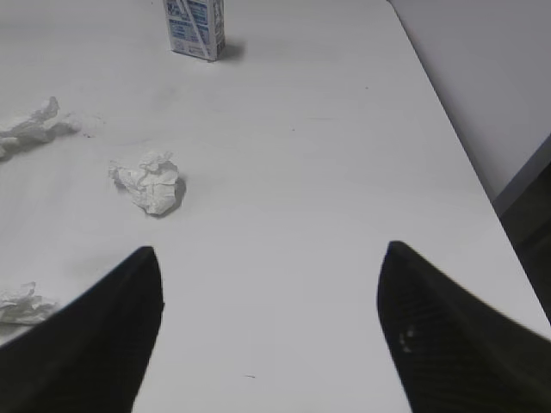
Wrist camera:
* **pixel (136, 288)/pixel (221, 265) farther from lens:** Pixel (221, 265).
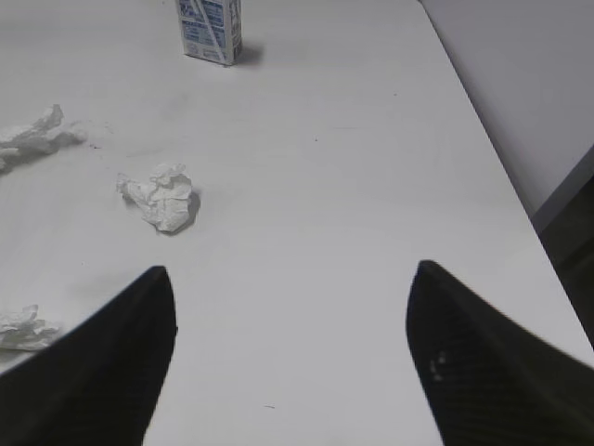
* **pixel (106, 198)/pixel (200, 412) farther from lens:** Pixel (106, 198).
